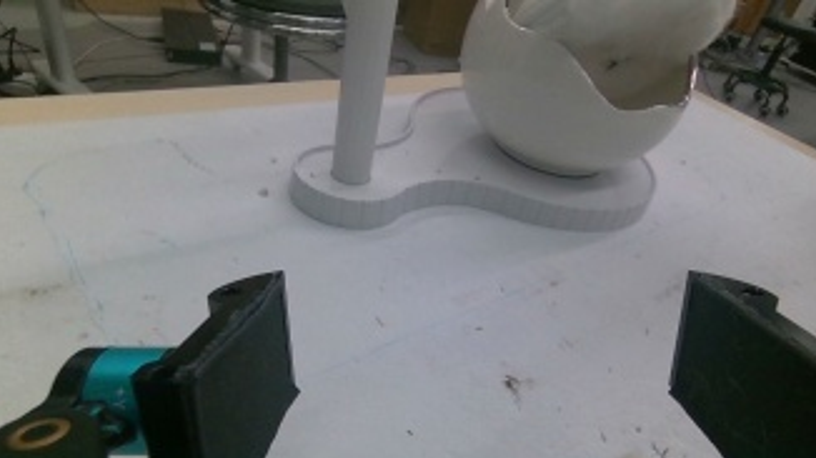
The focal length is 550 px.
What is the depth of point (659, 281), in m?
0.294
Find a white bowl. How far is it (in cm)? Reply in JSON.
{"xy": [576, 116], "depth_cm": 28.1}
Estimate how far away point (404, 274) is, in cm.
24.9
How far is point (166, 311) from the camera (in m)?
0.201
